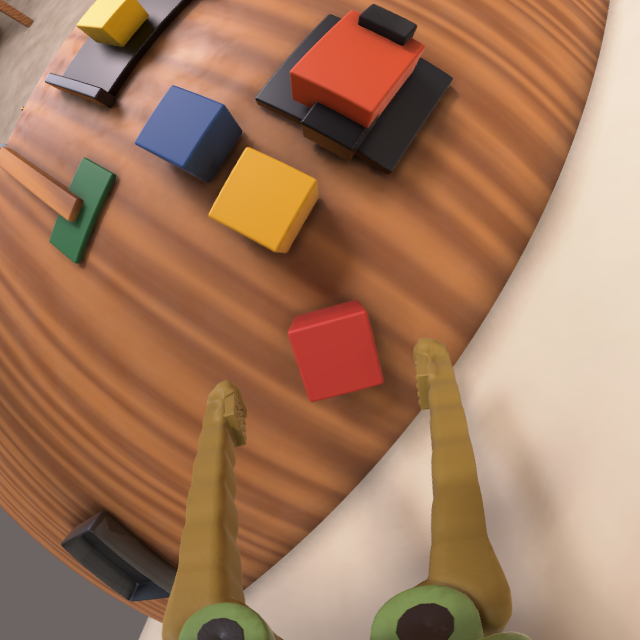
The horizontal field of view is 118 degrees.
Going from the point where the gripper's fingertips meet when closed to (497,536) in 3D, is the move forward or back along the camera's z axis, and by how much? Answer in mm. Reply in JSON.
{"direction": "back", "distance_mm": 62}

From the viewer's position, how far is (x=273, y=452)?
0.858 ft

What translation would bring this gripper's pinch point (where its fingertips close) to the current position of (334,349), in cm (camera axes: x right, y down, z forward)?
(0.5, -1.6, 1.9)

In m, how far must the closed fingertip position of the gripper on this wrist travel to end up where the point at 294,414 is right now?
0.098

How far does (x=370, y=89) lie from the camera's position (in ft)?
0.497

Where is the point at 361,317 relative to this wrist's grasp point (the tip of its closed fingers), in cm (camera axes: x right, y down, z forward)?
(2.1, -3.5, 1.5)

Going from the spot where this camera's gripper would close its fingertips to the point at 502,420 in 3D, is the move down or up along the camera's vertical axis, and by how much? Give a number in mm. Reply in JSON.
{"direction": "down", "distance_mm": 26}

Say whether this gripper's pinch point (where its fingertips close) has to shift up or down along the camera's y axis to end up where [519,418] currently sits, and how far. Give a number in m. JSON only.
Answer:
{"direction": "down", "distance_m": 0.022}

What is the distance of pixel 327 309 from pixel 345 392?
0.062 metres

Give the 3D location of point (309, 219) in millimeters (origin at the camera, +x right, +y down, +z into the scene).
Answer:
(-8, -74, 222)

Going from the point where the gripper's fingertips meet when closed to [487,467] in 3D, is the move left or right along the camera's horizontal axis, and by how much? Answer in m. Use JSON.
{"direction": "right", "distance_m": 0.091}

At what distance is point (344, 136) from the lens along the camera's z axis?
176mm

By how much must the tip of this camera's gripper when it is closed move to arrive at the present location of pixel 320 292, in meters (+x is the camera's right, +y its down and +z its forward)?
(-0.004, -0.054, 0.062)

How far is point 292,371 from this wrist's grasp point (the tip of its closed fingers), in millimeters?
80

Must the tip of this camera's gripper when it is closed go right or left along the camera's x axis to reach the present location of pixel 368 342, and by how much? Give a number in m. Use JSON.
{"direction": "right", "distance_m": 0.025}

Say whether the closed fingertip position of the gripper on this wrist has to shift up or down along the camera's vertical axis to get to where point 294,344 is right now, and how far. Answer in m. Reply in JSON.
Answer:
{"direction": "up", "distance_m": 0.019}

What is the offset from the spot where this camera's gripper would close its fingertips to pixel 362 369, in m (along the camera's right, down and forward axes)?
(0.022, -0.003, 0.021)

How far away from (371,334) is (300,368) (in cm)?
4.9

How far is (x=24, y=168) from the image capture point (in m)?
0.191

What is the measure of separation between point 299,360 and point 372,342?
0.046 metres
